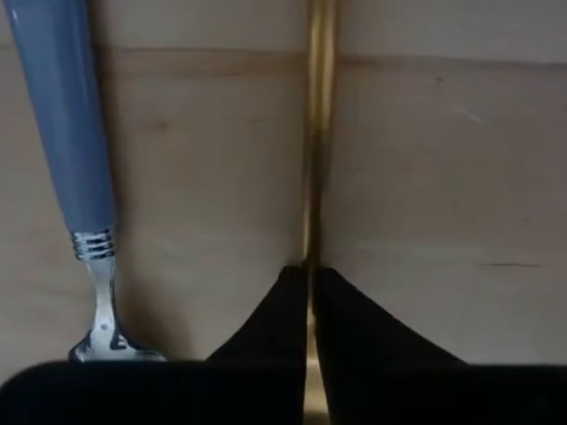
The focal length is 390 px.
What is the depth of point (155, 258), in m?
0.10
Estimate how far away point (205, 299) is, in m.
0.11
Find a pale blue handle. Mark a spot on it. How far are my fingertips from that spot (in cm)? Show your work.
Where the fingertips would meet: at (316, 288), depth ≈ 11.0 cm
Pale blue handle: at (49, 22), depth ≈ 7.9 cm
Forward = object depth - fingertip depth = 7.9 - 11.0 = -3.1 cm
Right of the fingertips ≈ -5.7 cm
Down from the fingertips ≈ -5.9 cm
Distance = √(forward² + right² + down²) = √((-3.1)² + (-5.7)² + (-5.9)²) = 8.8 cm
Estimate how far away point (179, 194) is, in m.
0.10
